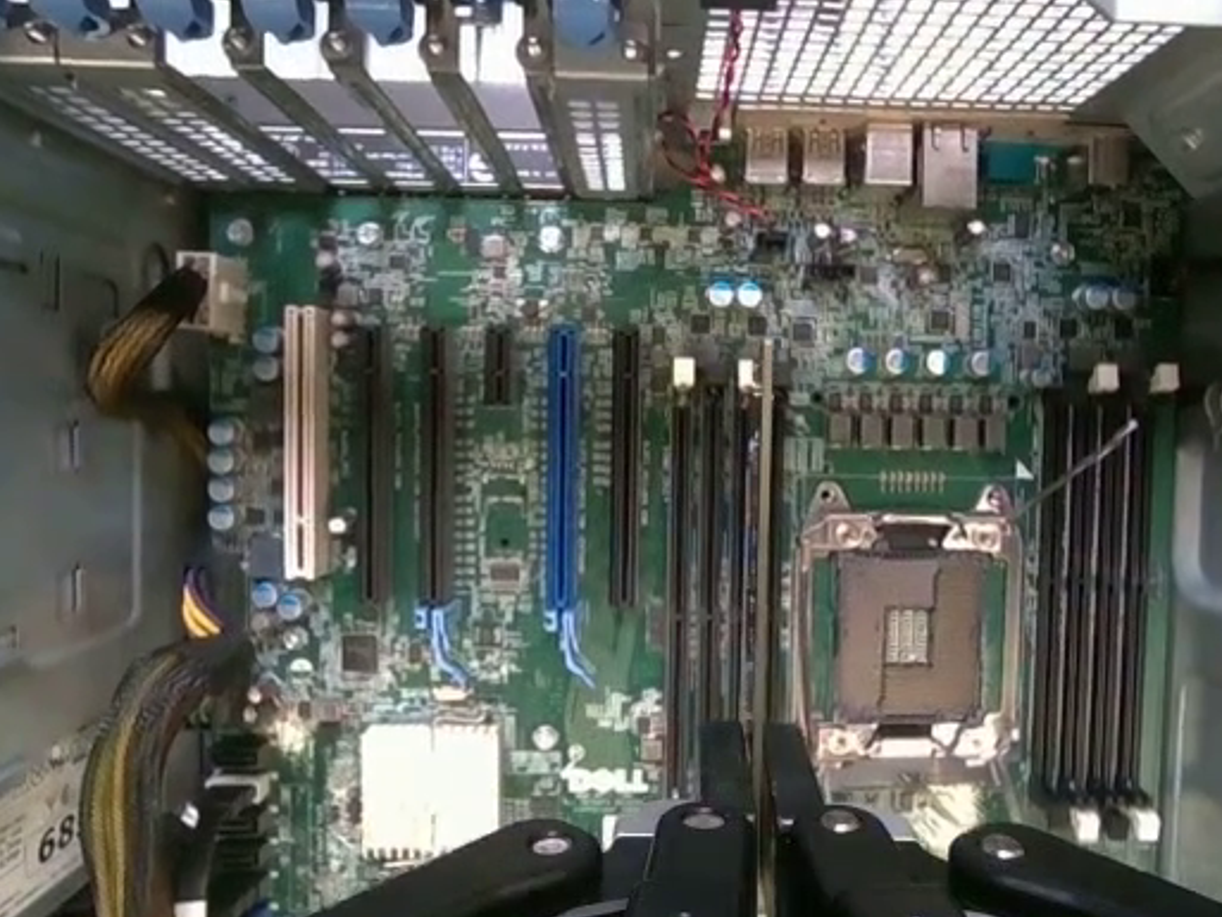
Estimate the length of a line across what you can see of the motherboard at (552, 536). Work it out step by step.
Real size ≈ 31.6 cm
Edges: (219, 559), (1165, 496)
Size in pixels = √((1165 − 219)² + (559 − 496)²) = 948 px
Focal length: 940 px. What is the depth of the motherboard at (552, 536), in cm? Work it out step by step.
Distance = focal length × real size ÷ size in pixels = 940 × 31.6 ÷ 948 = 31.3 cm
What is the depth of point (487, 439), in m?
0.309
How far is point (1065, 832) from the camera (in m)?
0.309
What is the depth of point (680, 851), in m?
0.100
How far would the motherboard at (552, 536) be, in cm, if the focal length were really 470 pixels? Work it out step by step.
Distance = focal length × real size ÷ size in pixels = 470 × 31.6 ÷ 948 = 15.7 cm
